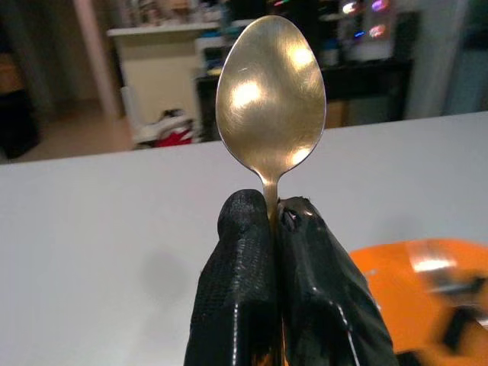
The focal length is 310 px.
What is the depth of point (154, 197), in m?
0.434
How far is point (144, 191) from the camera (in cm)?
45.2
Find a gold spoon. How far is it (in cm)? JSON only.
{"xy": [270, 108], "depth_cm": 11.5}
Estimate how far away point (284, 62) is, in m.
0.117
